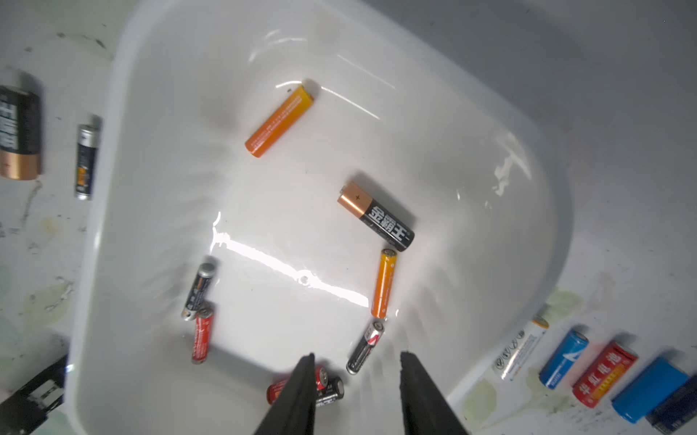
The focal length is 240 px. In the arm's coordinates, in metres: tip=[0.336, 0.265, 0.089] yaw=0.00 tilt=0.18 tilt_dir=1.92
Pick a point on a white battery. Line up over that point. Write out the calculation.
White battery: at (509, 363)
Going straight down, the gripper lands at: (358, 269)
Gap right in the image ≈ 0.107 m
Gap up in the image ≈ -0.061 m
Image right, in the arm's axes = (cos(yaw), sin(yaw)) = (cos(0.00), sin(0.00)) = (1.000, 0.000)
Image up, in the arm's axes = (-sin(yaw), cos(yaw)) = (0.000, 1.000)
Move = gap right × image right + gap up × image up = 0.107 × (1.000, 0.000) + (-0.061) × (0.000, 1.000) = (0.107, -0.061) m
New position = tip + move = (0.336, 0.265) + (0.107, -0.061) = (0.443, 0.204) m
Distance to move = √(0.107² + (-0.061)²) = 0.123 m
Lined up before the move (within 0.02 m)? 0.123 ≥ 0.02, so no
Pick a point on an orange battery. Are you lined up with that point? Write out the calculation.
Orange battery: at (301, 100)
Going straight down, the gripper lands at: (358, 269)
Gap right in the image ≈ -0.031 m
Gap up in the image ≈ 0.096 m
Image right, in the arm's axes = (cos(yaw), sin(yaw)) = (cos(0.00), sin(0.00)) = (1.000, 0.000)
Image up, in the arm's axes = (-sin(yaw), cos(yaw)) = (0.000, 1.000)
Move = gap right × image right + gap up × image up = -0.031 × (1.000, 0.000) + 0.096 × (0.000, 1.000) = (-0.031, 0.096) m
New position = tip + move = (0.336, 0.265) + (-0.031, 0.096) = (0.305, 0.361) m
Distance to move = √((-0.031)² + 0.096²) = 0.101 m
Lined up (within 0.02 m)? 0.101 ≥ 0.02, so no
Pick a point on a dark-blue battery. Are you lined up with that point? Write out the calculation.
Dark-blue battery: at (574, 343)
Going straight down, the gripper lands at: (358, 269)
Gap right in the image ≈ 0.149 m
Gap up in the image ≈ -0.045 m
Image right, in the arm's axes = (cos(yaw), sin(yaw)) = (cos(0.00), sin(0.00)) = (1.000, 0.000)
Image up, in the arm's axes = (-sin(yaw), cos(yaw)) = (0.000, 1.000)
Move = gap right × image right + gap up × image up = 0.149 × (1.000, 0.000) + (-0.045) × (0.000, 1.000) = (0.149, -0.045) m
New position = tip + move = (0.336, 0.265) + (0.149, -0.045) = (0.485, 0.220) m
Distance to move = √(0.149² + (-0.045)²) = 0.156 m
Lined up (within 0.02 m)? 0.156 ≥ 0.02, so no
